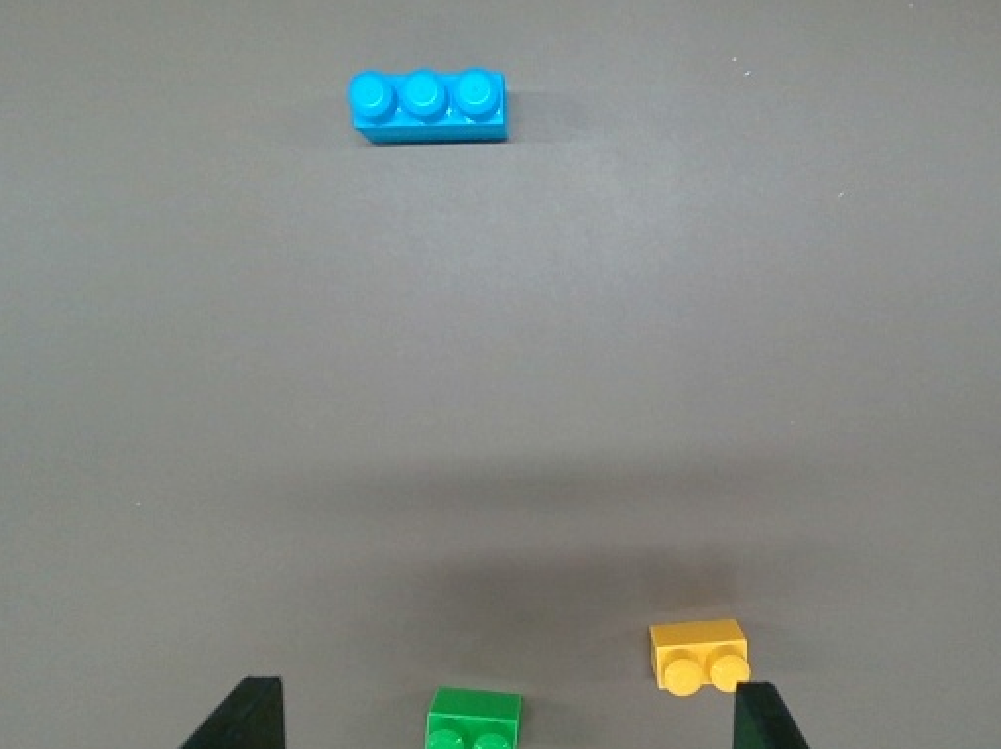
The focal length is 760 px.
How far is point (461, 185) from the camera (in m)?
0.511
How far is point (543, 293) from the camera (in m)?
0.520
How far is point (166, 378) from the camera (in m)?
0.527
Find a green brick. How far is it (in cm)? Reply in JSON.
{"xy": [472, 724], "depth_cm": 51.7}
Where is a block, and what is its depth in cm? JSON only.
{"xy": [425, 105], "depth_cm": 46.4}
